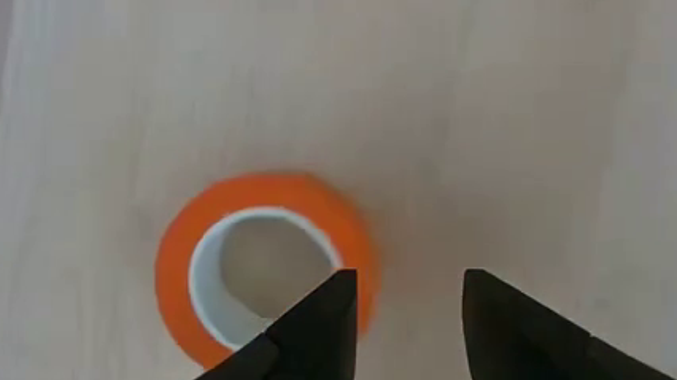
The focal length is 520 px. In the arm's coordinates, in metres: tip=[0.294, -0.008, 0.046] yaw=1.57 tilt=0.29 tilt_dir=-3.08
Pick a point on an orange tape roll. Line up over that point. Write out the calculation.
Orange tape roll: at (213, 325)
Spot straight below the gripper: (396, 253)
Gap right in the image ≈ -0.053 m
Gap up in the image ≈ -0.018 m
Image right, in the arm's axes = (cos(yaw), sin(yaw)) = (cos(1.57), sin(1.57)) = (0.001, 1.000)
Image up, in the arm's axes = (-sin(yaw), cos(yaw)) = (-1.000, 0.001)
Move = gap right × image right + gap up × image up = -0.053 × (0.001, 1.000) + (-0.018) × (-1.000, 0.001) = (0.018, -0.053) m
New position = tip + move = (0.294, -0.008) + (0.018, -0.053) = (0.312, -0.061) m
Length of the move = √(0.018² + (-0.053)²) = 0.056 m
Already lined up (within 0.02 m)? 0.056 ≥ 0.02, so no
